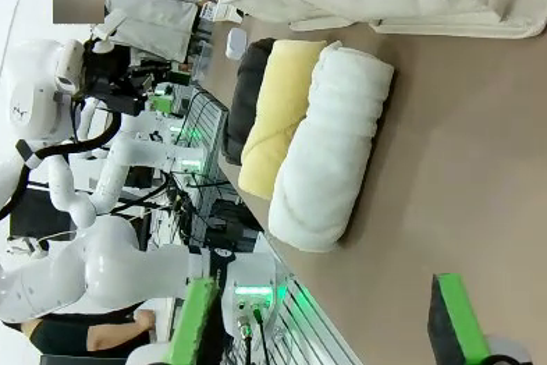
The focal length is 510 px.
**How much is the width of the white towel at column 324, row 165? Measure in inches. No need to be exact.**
3 inches

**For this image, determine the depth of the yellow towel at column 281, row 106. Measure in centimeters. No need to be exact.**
65 centimeters

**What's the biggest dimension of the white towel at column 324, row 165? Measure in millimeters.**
205 millimeters

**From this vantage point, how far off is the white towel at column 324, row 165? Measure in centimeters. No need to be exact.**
49 centimeters

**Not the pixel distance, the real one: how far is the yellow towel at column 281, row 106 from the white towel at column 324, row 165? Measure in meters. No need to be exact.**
0.19 meters

